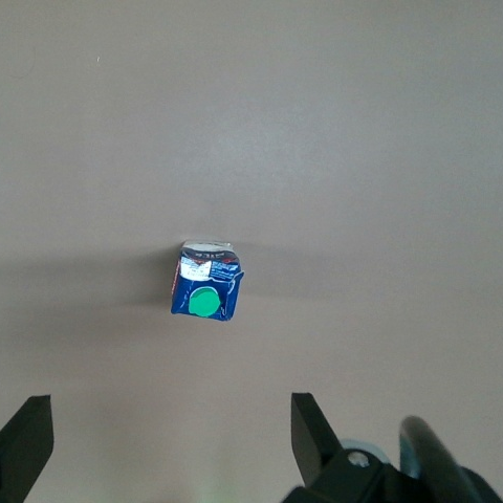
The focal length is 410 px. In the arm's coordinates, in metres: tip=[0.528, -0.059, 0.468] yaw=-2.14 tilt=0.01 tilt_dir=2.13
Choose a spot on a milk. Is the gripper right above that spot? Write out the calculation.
Milk: pixel (208, 282)
Spot straight below the gripper: (187, 277)
Offset right in the image ≈ 0.023 m
Offset up in the image ≈ -0.006 m
Image right, in the arm's axes = (cos(yaw), sin(yaw)) = (cos(-2.14), sin(-2.14)) = (-0.539, -0.842)
Image up, in the arm's axes = (-sin(yaw), cos(yaw)) = (0.842, -0.539)
Move = offset right * image right + offset up * image up = 0.023 * (-0.539, -0.842) + (-0.006) * (0.842, -0.539) = (-0.017, -0.016) m
Goal = tip + move = (0.528, -0.059) + (-0.017, -0.016) = (0.511, -0.075) m
Length of the move = sqrt((-0.017)^2 + (-0.016)^2) = 0.023 m
Lined up (within 0.02 m)? 0.023 >= 0.02, so no
